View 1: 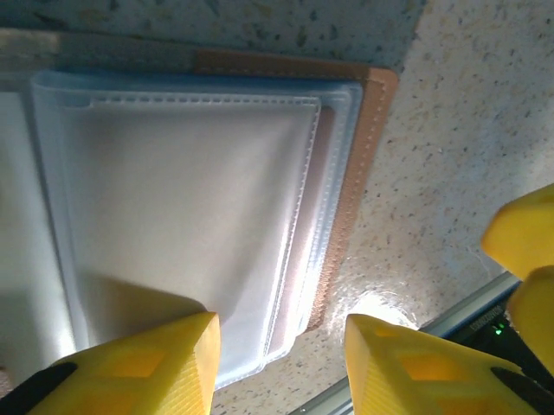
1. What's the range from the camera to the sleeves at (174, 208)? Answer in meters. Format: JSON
{"estimate_m": 0.07}
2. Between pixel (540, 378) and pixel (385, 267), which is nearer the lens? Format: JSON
{"estimate": "pixel (385, 267)"}
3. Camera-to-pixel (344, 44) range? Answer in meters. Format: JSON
{"estimate_m": 0.09}
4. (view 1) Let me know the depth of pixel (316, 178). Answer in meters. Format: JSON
{"estimate_m": 0.10}
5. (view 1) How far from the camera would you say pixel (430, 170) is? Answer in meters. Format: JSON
{"estimate_m": 0.14}
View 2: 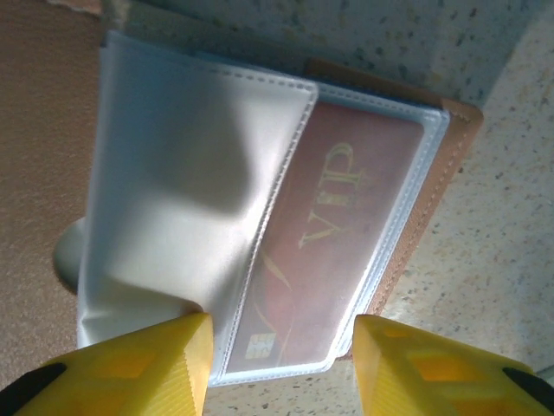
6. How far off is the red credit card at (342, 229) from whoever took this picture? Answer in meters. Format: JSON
{"estimate_m": 0.10}
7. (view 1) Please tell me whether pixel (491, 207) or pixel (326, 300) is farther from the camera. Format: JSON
{"estimate": "pixel (491, 207)"}
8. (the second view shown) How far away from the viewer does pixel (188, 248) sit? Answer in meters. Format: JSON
{"estimate_m": 0.08}
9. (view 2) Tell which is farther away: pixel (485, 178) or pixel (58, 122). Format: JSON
{"estimate": "pixel (485, 178)"}
